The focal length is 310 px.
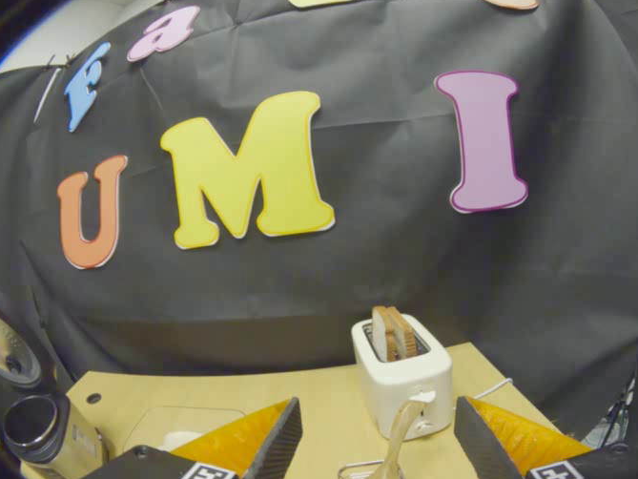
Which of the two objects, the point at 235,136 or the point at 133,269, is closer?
the point at 235,136

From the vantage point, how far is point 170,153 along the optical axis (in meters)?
0.621

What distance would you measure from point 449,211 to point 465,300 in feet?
0.712

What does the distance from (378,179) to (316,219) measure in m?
0.137

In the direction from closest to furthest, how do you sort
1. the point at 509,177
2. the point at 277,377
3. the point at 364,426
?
the point at 364,426
the point at 509,177
the point at 277,377

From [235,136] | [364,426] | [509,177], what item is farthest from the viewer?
[235,136]

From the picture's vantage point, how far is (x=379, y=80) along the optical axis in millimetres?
534

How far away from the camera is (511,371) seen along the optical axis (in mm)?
559

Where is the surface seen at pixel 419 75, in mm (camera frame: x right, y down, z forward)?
(174, -374, 519)

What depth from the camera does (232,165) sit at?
0.592 meters

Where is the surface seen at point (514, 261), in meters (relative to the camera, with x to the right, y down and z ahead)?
(0.389, 0.037, 0.543)

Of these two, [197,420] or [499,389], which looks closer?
[499,389]

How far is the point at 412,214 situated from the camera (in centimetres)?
54.0

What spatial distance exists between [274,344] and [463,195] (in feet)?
1.718

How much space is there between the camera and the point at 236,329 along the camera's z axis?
651 millimetres

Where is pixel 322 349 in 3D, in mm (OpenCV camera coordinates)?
(4, 270, 648)

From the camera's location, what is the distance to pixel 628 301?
1.381ft

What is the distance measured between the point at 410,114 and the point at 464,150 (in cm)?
12.4

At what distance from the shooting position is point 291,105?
559mm

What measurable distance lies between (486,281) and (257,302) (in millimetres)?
475

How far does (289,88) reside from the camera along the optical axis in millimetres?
563

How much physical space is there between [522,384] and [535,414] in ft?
0.773

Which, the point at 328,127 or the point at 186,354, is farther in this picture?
the point at 186,354
